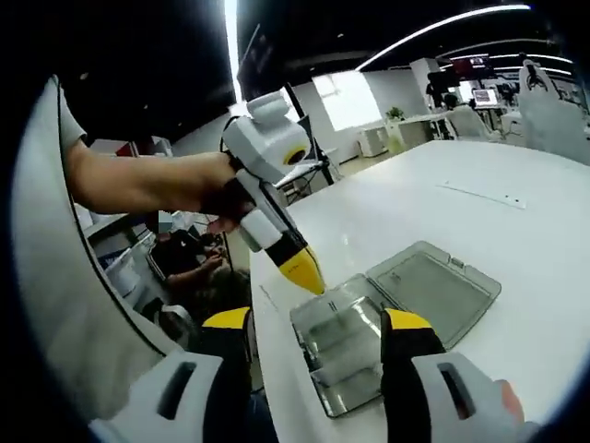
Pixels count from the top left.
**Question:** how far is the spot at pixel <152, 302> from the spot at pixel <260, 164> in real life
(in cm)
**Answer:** 188.9 cm

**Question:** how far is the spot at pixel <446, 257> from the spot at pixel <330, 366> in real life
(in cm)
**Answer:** 21.6 cm

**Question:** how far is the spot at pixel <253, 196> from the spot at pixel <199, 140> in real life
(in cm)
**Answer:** 432.3 cm

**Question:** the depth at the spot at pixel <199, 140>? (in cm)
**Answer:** 336.1 cm

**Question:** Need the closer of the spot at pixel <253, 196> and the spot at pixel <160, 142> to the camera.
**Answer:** The spot at pixel <253, 196>

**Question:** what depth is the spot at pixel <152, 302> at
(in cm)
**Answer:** 121.3 cm

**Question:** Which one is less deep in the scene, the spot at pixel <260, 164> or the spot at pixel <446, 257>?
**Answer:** The spot at pixel <260, 164>

